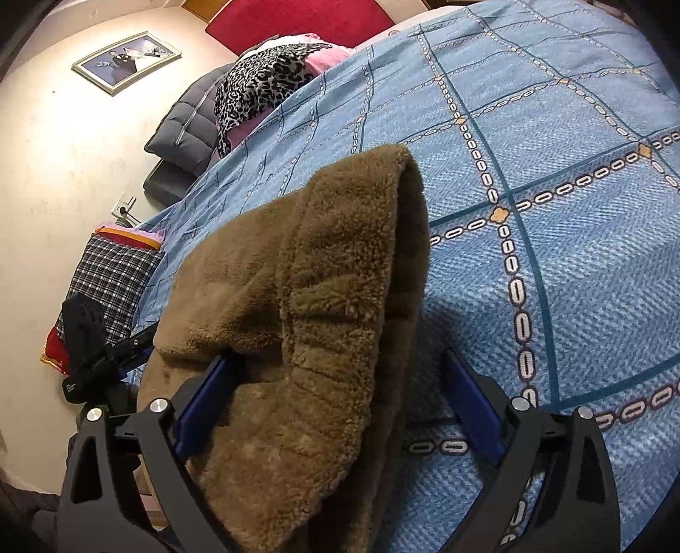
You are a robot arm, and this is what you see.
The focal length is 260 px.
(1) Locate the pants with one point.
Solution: <323, 298>
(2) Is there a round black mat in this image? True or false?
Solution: False
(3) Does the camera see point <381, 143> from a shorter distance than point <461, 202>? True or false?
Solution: False
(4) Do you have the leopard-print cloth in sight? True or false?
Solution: True
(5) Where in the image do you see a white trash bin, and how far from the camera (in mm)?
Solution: I don't see a white trash bin.
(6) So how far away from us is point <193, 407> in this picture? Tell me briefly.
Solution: 72 millimetres.
